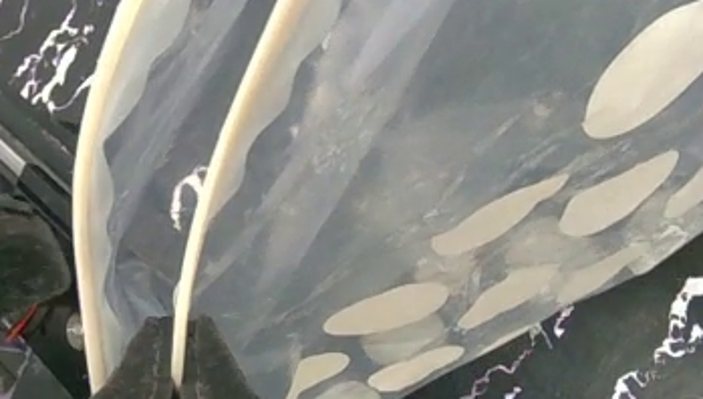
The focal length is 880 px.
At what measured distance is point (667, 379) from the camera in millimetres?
310

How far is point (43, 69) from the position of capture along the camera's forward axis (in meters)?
0.49

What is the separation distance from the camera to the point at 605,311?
322 millimetres

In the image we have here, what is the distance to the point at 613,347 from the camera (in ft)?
1.05

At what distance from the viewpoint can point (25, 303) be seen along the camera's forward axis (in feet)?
0.34

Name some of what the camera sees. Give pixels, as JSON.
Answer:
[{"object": "zipper", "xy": [287, 25]}]

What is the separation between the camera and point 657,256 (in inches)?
11.41
